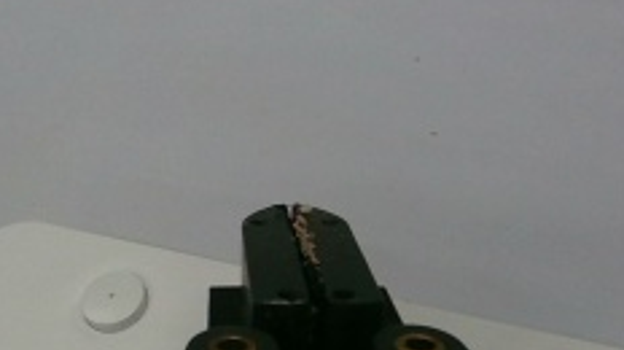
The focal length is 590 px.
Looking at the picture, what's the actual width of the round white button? Roughly 15 millimeters.
